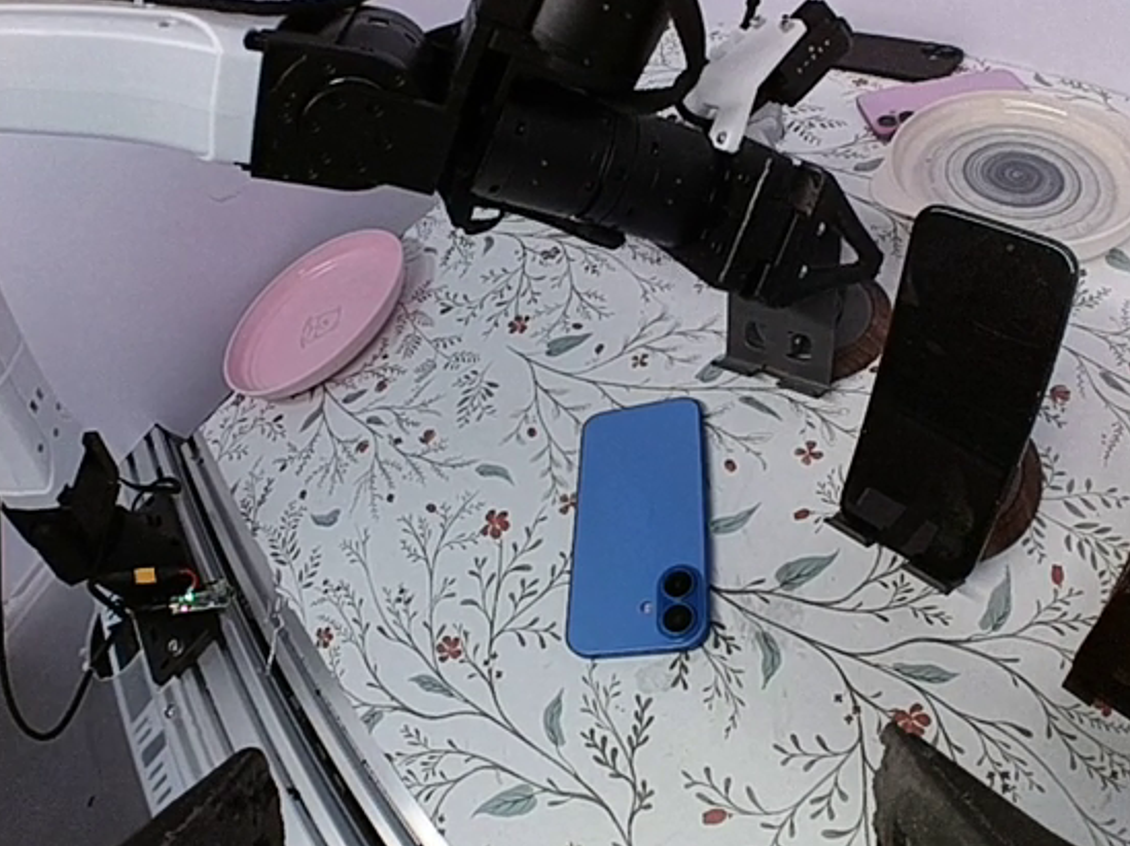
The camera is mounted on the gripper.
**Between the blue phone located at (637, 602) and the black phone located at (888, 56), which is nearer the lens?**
The blue phone.

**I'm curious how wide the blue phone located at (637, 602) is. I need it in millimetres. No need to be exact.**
Roughly 70 mm.

